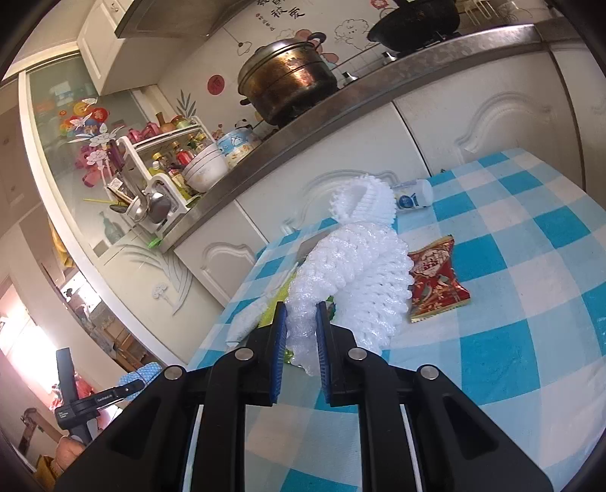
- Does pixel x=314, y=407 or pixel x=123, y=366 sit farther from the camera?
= pixel x=123, y=366
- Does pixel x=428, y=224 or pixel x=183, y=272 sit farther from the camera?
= pixel x=183, y=272
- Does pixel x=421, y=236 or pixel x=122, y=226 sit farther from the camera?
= pixel x=122, y=226
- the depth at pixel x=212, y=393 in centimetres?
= 5.7
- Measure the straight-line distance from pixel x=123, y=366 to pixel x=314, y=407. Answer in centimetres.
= 285.5
